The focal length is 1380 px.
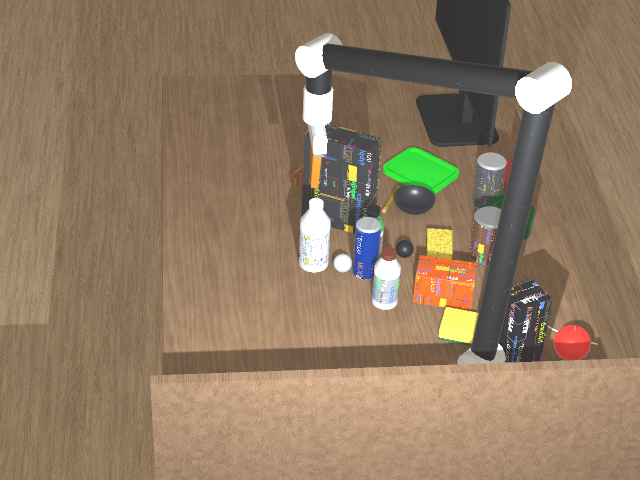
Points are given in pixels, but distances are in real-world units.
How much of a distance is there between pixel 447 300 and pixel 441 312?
2.8 cm

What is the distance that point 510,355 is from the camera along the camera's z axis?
261.9 centimetres

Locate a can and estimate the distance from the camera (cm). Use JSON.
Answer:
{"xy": [366, 247], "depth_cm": 285.9}

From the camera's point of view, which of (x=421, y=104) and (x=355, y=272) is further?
(x=421, y=104)

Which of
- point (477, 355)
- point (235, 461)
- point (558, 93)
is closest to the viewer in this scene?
point (558, 93)

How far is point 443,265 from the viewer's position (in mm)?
2850

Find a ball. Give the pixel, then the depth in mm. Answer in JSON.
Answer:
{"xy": [342, 263], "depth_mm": 2909}

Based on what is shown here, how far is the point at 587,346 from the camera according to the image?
271.1 cm

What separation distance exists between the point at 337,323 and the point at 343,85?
0.907 m

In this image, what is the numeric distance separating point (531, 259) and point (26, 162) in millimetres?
1999

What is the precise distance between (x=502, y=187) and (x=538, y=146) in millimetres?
861

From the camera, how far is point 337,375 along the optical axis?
2283 mm

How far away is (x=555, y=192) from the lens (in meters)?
4.376

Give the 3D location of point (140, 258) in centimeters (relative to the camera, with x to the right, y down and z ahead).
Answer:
(-52.5, 5.4, 404.3)

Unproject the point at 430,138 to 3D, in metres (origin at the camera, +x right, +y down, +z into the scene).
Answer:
(0.266, -0.245, 3.329)

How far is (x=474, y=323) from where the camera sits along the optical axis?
2.780 m

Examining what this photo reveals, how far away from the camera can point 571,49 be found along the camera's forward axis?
507.8cm

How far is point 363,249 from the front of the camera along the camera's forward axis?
2863 millimetres

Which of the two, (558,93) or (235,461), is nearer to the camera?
(558,93)
